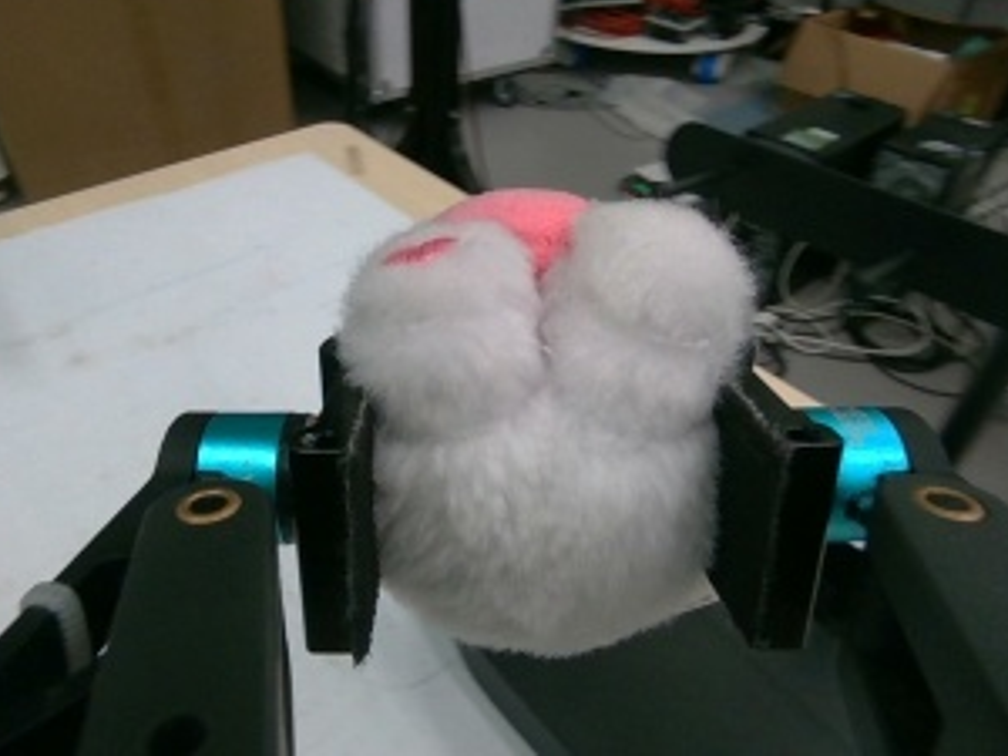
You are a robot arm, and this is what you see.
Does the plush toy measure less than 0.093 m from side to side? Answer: yes
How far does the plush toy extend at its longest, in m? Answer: Tip to tip, the plush toy measures about 0.063 m.
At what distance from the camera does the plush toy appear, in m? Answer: Seen from the camera, the plush toy lies at a depth of 0.084 m.
